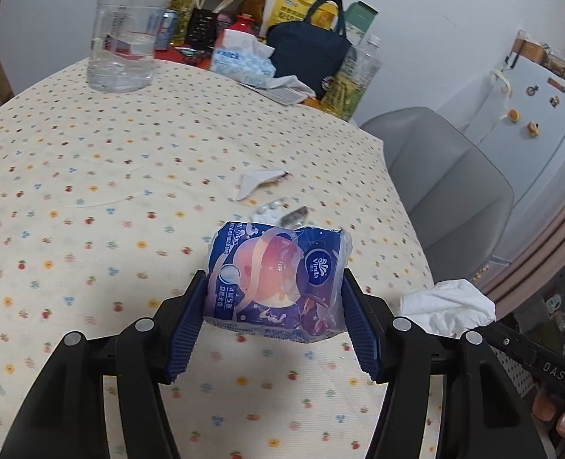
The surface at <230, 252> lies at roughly 11.6 centimeters from the camera.
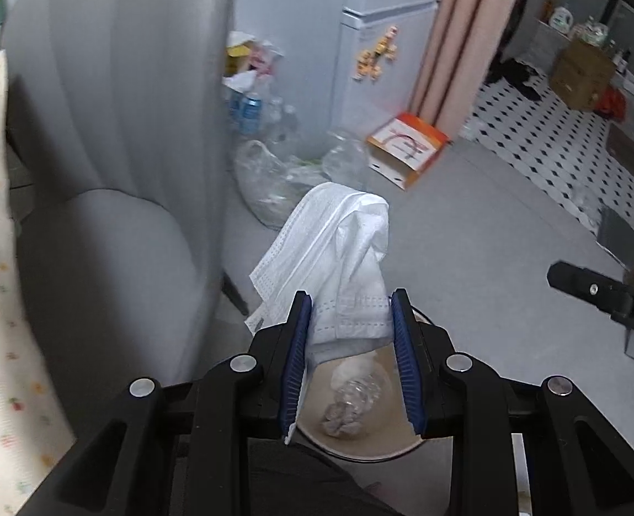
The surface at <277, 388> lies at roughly 7.9 centimeters from the camera.
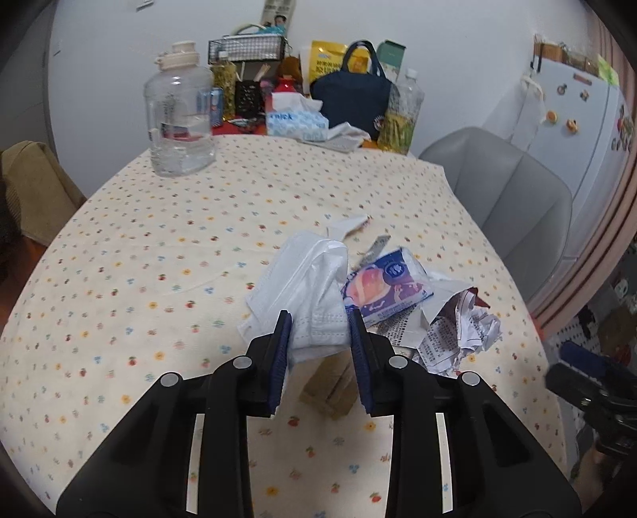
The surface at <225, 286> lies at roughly 20.5 centimeters from the camera.
